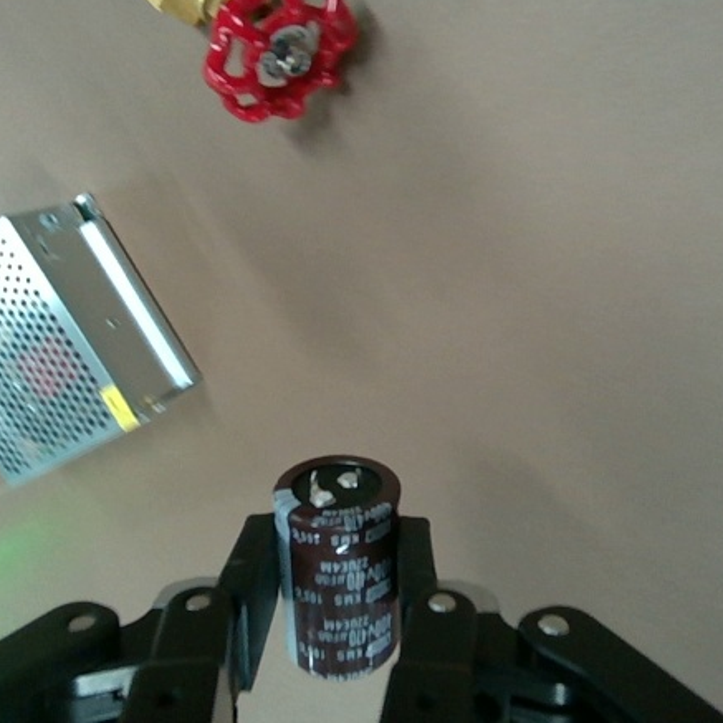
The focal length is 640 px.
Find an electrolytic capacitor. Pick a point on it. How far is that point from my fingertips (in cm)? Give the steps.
Where the fingertips would meet: at (335, 575), depth ≈ 16.4 cm
Electrolytic capacitor: at (336, 568), depth ≈ 14.6 cm
Ahead = object depth − fingertip depth = 14.6 − 16.4 = -1.8 cm
Right of the fingertips ≈ 0.1 cm
Down from the fingertips ≈ -0.9 cm
Distance = √(ahead² + right² + down²) = √((-1.8)² + 0.1² + (-0.9)²) = 2.0 cm
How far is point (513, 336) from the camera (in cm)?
22.9
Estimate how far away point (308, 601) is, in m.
0.15
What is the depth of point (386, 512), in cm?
14.9
